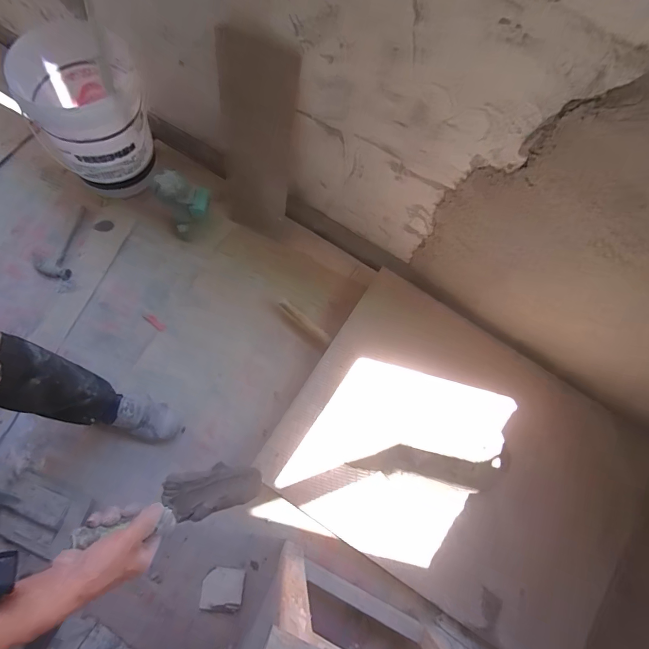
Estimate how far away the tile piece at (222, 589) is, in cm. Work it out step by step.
Endpoints: (200, 589), (244, 589)
True size ≈ 9.6 cm
Apparent size = 244 - 200 = 44 px
Focal length ≈ 360 px
Distance from the camera = focal length × true size / apparent size = 360 × 9.6 / 44 = 78.5 cm
